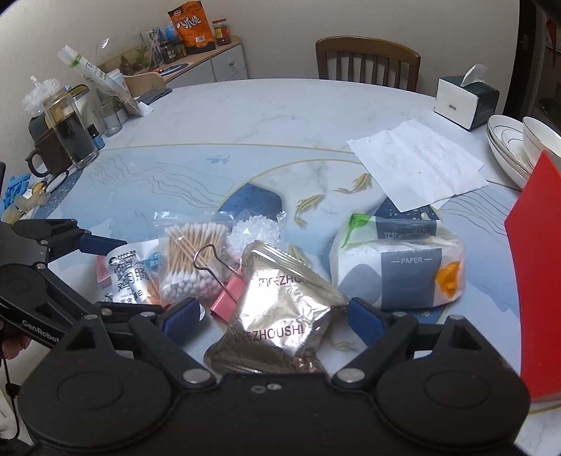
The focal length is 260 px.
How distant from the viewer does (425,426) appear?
1.34 inches

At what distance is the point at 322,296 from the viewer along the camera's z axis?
0.160m

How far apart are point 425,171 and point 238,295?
10.45 inches

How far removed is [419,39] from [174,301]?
124.8cm

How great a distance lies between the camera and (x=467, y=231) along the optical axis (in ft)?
0.732

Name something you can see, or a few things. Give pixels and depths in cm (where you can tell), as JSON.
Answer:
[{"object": "red folder", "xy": [536, 280]}, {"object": "silver foil bag", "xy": [280, 315], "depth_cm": 15.4}, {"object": "pink binder clip", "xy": [228, 294], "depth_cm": 18.9}, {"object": "tissue pack", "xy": [399, 266], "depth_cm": 16.8}]

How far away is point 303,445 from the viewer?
0.035 metres

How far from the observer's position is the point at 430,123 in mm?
360

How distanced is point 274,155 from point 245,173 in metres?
0.047

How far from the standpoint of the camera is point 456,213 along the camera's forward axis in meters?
0.239

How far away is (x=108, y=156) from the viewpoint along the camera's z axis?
1.405 feet

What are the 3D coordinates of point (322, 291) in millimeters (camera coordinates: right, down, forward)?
(30, 33, 165)

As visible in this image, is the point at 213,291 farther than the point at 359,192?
No

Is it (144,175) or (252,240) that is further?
(144,175)

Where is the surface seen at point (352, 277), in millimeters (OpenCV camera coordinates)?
(55, 27, 180)

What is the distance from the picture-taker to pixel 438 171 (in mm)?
279

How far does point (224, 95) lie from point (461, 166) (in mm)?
491

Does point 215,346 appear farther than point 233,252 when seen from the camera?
No
